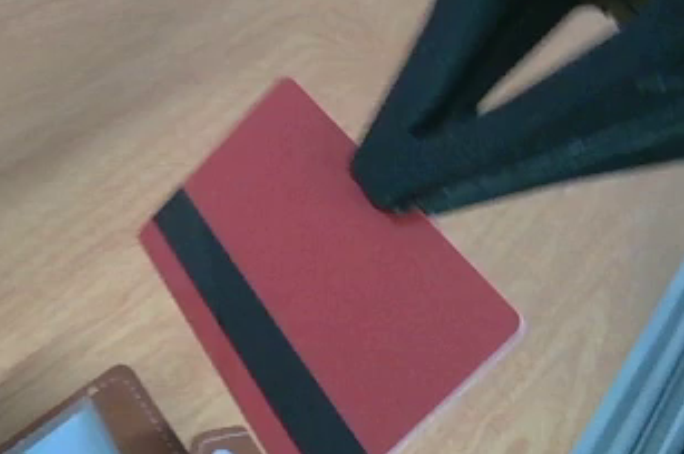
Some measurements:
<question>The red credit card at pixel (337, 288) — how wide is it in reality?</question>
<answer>48 millimetres</answer>
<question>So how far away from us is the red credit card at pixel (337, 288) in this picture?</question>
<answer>171 millimetres</answer>
